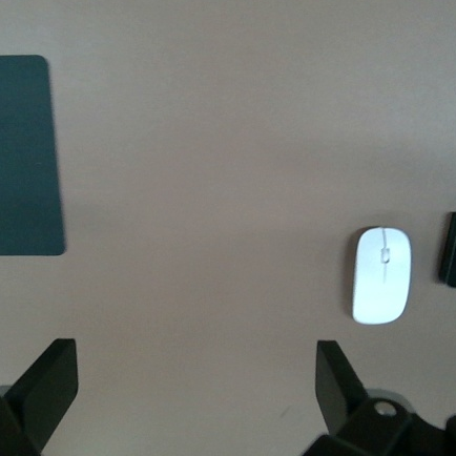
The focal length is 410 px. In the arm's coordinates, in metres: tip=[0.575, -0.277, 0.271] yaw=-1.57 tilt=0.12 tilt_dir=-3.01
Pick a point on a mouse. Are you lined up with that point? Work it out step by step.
Mouse: pixel (382, 250)
Going straight down, the gripper lands at: (208, 214)
Error right in the picture ≈ 0.185 m
Error up in the picture ≈ -0.039 m
Picture right, in the arm's axes = (cos(yaw), sin(yaw)) = (cos(-1.57), sin(-1.57)) = (0.001, -1.000)
Picture up, in the arm's axes = (-sin(yaw), cos(yaw)) = (1.000, 0.001)
Move = error right × picture right + error up × picture up = 0.185 × (0.001, -1.000) + (-0.039) × (1.000, 0.001) = (-0.039, -0.185) m
New position = tip + move = (0.575, -0.277) + (-0.039, -0.185) = (0.536, -0.462) m
Length of the move = √((-0.039)² + (-0.185)²) = 0.189 m
Lined up (within 0.02 m)? 0.189 ≥ 0.02, so no
